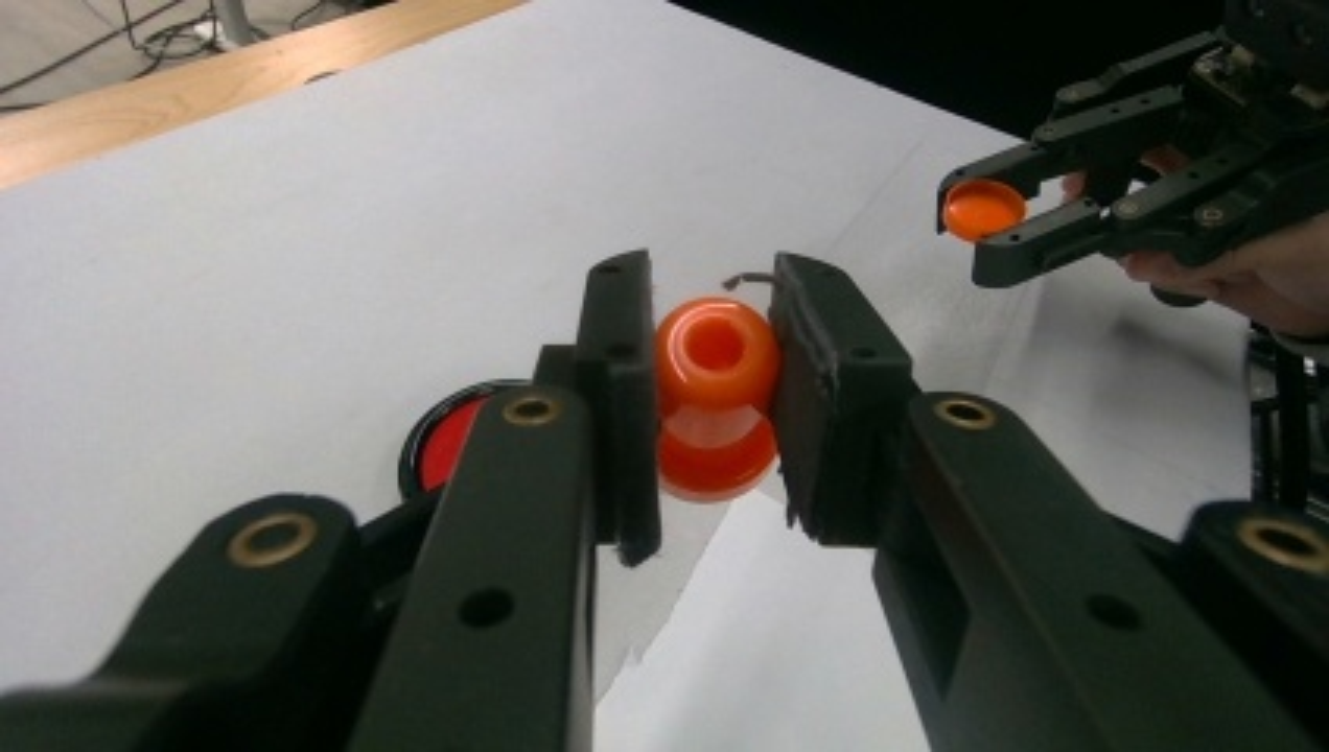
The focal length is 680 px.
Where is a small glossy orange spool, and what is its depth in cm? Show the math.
Location: (716, 352)
Edges: (717, 299), (717, 499)
Span in the image = 499 - 299 = 200 px
Actual span: about 3.2 cm
Distance = focal length * actual span / span in the image = 680 * 3.2 / 200 = 10.9 cm
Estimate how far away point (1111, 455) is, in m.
0.276
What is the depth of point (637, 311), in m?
0.090
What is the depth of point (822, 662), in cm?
20.2
